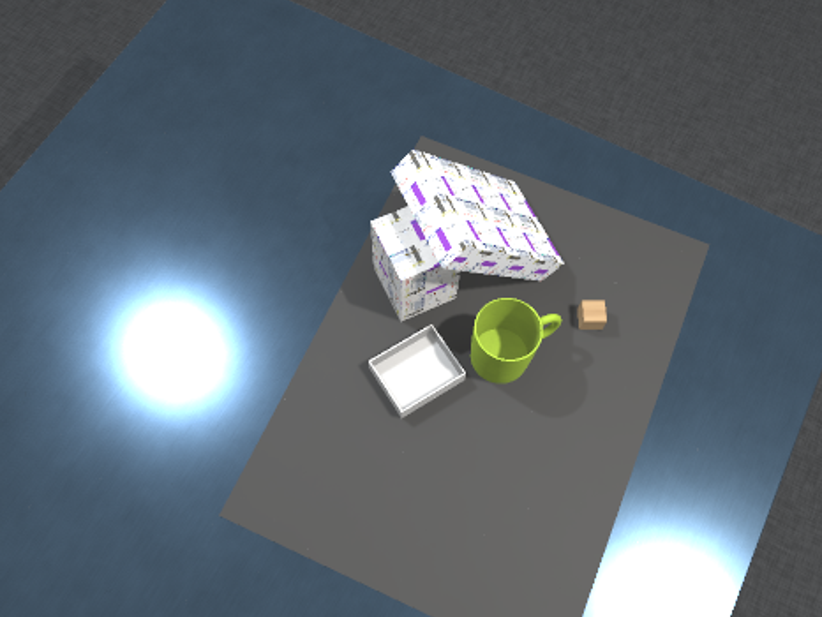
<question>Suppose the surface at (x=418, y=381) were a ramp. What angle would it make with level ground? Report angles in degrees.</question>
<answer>0</answer>
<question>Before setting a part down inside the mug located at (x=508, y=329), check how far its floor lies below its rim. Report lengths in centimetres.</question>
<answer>8.4</answer>
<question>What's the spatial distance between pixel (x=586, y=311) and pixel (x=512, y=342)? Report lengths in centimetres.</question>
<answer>10.0</answer>
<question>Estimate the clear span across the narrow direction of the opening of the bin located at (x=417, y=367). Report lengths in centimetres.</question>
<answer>7.2</answer>
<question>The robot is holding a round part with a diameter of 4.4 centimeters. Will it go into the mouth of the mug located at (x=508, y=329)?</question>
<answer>yes</answer>
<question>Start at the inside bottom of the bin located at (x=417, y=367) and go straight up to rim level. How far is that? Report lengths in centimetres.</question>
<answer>2.3</answer>
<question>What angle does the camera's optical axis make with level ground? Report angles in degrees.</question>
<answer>66</answer>
